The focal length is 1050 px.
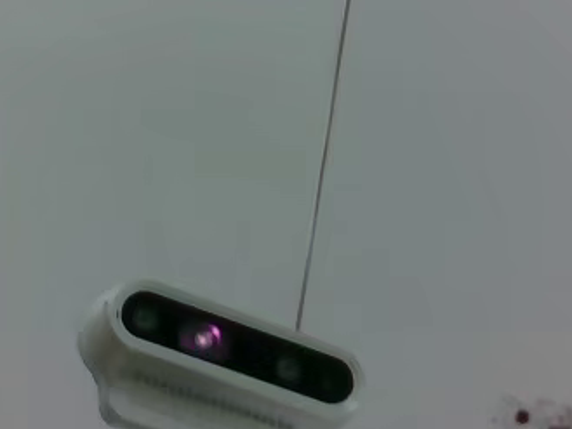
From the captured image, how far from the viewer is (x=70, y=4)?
0.76m

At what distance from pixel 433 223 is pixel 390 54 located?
0.13 m

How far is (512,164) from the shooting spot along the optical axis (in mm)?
768

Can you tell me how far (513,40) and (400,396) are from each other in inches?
10.53

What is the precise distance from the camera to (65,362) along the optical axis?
735 millimetres

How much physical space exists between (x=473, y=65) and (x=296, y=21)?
13.1 cm

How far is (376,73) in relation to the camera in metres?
0.77

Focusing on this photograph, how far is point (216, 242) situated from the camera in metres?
0.75

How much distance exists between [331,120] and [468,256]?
13.7 cm

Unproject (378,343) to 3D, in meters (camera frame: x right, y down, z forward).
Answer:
(0.065, 0.091, 0.756)

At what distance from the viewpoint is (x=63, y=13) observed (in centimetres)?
75.7

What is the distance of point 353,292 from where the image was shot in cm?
75.7

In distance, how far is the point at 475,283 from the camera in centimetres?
76.3

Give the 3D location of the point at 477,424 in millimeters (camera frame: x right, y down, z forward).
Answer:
(133, 147, 757)

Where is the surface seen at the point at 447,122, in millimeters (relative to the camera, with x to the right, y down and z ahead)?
(116, -66, 767)

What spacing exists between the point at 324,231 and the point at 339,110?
0.09 m

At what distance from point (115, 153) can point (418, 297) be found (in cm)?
24.0

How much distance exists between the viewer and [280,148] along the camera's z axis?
76.0cm
